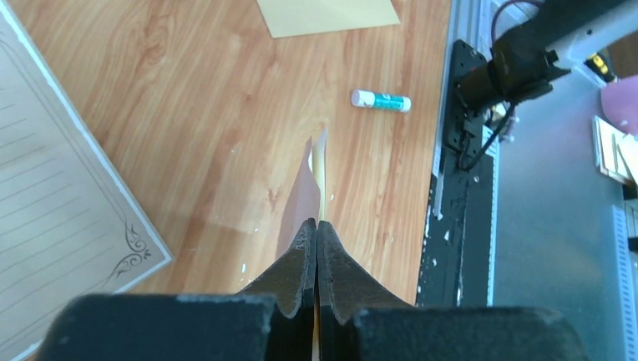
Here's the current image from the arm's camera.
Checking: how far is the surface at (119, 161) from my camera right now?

about 314 millimetres

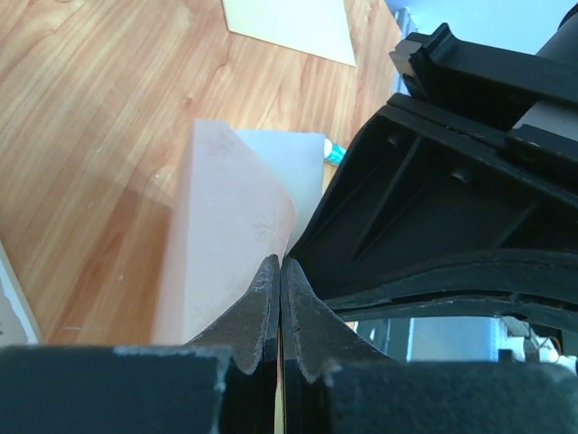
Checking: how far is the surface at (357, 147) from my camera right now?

about 149 millimetres

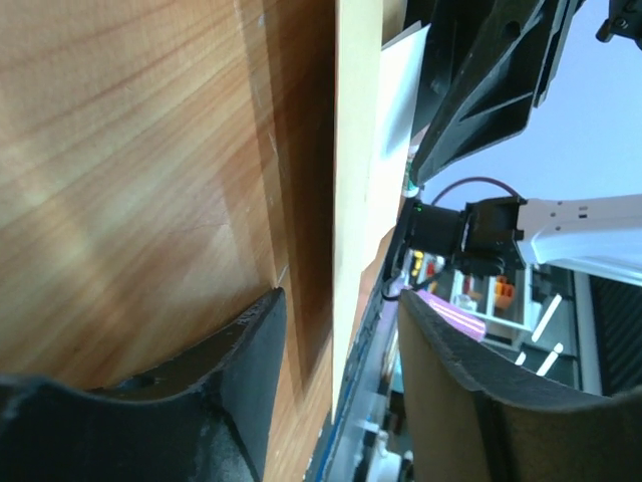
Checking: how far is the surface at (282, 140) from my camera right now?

about 126 millimetres

